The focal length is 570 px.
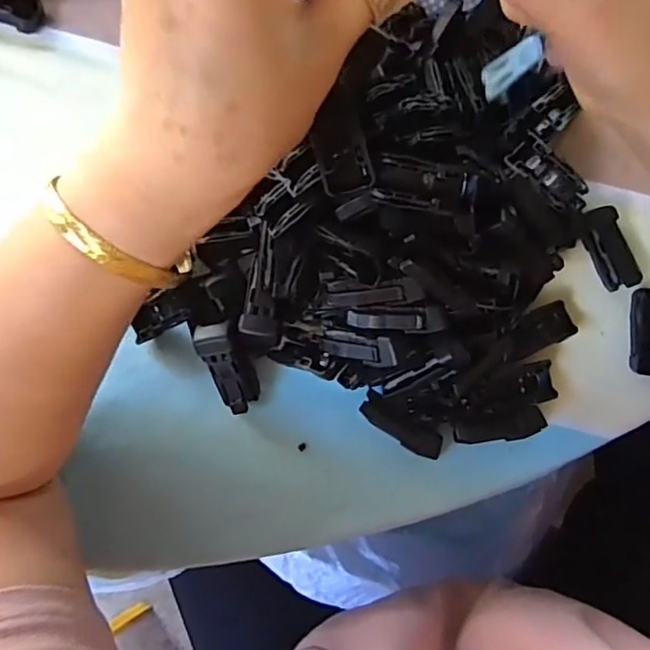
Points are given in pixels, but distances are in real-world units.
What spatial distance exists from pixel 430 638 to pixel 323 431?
0.390 feet

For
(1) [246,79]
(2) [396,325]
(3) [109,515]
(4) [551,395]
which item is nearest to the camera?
(1) [246,79]

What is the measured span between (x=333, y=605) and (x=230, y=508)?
20.7 cm

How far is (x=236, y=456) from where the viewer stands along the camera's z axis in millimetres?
311

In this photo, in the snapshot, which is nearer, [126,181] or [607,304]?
[126,181]

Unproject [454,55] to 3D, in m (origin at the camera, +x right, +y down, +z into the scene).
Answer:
(0.073, -0.150, 0.314)

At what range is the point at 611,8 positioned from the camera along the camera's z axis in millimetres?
155

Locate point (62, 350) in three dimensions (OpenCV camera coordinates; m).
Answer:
(-0.097, 0.010, 0.236)

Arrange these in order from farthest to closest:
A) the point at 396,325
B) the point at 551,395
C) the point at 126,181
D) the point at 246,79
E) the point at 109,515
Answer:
the point at 109,515
the point at 551,395
the point at 396,325
the point at 126,181
the point at 246,79

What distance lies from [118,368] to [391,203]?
18.1cm

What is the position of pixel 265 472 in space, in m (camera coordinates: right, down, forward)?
(-0.029, 0.078, 0.307)

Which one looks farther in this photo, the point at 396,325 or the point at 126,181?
the point at 396,325

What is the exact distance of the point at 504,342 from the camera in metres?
0.277

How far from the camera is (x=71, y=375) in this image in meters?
0.255

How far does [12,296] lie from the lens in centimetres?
22.2

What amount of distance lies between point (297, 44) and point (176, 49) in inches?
1.29

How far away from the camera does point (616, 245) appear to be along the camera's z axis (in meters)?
0.291

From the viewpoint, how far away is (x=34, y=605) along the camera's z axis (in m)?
0.224

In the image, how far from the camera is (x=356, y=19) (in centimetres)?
18.0

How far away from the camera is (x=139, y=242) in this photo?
0.668 feet

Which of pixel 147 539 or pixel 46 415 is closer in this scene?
pixel 46 415

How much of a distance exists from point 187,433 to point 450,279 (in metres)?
0.167

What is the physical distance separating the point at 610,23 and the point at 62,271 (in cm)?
19.1
